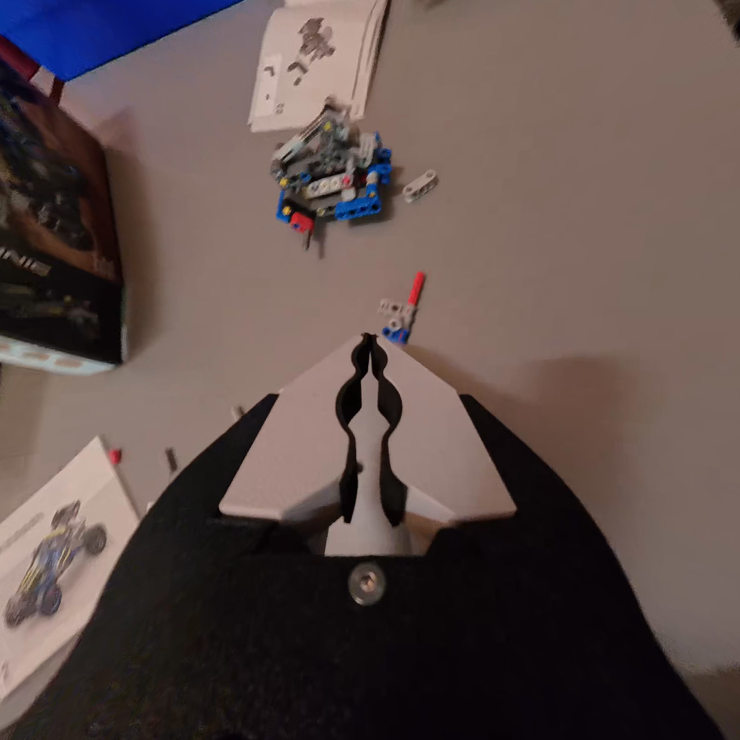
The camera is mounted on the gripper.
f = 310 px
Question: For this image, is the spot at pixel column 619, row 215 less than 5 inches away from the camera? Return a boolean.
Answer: false

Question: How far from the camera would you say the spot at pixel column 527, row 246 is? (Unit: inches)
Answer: 7.3 inches

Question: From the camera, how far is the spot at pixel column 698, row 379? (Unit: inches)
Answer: 5.9 inches

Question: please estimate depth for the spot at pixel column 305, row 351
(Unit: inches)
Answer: 8.2 inches

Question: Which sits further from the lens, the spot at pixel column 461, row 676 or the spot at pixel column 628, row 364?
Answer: the spot at pixel column 628, row 364

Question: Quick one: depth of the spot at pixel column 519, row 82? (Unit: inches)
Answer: 8.4 inches

